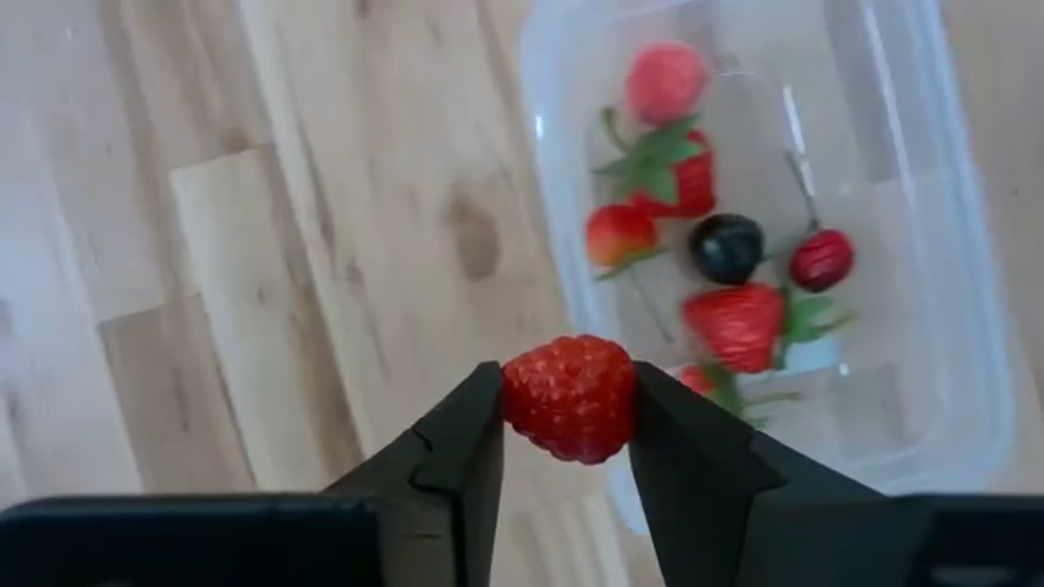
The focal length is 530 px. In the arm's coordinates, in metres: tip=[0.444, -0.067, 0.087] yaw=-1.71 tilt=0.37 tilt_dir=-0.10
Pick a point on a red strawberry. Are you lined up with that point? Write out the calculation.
Red strawberry: pixel (570, 393)
Where the gripper would land: (574, 390)
Gap right in the image ≈ -0.001 m
Gap up in the image ≈ 0.003 m
Image right, in the arm's axes = (cos(yaw), sin(yaw)) = (cos(-1.71), sin(-1.71)) = (-0.139, -0.990)
Image up, in the arm's axes = (-sin(yaw), cos(yaw)) = (0.990, -0.139)
Move = gap right × image right + gap up × image up = -0.001 × (-0.139, -0.990) + 0.003 × (0.990, -0.139) = (0.003, 0.001) m
Goal = tip + move = (0.444, -0.067) + (0.003, 0.001) = (0.447, -0.066) m
Length of the move = √(0.003² + 0.001²) = 0.003 m
Lined up (within 0.02 m)? 0.003 < 0.02, so yes
